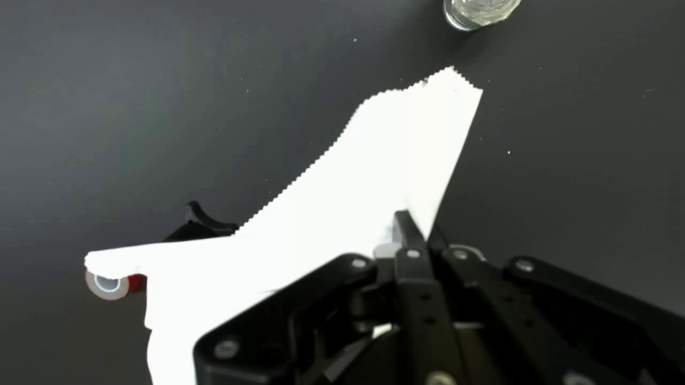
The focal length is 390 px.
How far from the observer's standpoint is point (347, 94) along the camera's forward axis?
0.403 meters

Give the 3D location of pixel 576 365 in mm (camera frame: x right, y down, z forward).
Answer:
(43, 32, 73)

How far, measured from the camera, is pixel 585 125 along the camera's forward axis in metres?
0.397

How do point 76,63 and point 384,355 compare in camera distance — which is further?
point 76,63

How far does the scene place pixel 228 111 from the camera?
0.415 meters

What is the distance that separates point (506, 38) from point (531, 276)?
0.333 m

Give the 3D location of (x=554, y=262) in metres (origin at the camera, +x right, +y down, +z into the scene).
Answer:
(0.234, 0.076, 0.438)

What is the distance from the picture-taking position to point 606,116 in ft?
1.291

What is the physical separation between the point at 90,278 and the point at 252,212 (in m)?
0.204

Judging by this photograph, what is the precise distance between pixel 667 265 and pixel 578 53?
25.6 cm

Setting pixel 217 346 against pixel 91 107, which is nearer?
pixel 217 346

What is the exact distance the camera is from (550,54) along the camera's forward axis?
1.251 feet

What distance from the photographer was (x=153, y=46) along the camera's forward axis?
40.4 centimetres

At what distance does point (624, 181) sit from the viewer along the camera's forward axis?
1.343ft

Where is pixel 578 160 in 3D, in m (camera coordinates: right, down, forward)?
(0.242, -0.036, 0.406)

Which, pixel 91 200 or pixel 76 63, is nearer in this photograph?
pixel 76 63

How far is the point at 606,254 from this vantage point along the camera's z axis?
432 mm

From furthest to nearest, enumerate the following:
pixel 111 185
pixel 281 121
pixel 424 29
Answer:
pixel 111 185 → pixel 281 121 → pixel 424 29

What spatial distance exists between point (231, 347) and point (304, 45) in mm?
358

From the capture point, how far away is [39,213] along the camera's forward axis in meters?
0.462

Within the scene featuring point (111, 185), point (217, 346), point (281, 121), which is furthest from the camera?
point (111, 185)

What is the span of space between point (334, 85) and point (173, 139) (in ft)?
0.610

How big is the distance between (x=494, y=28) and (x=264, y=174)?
27.5cm
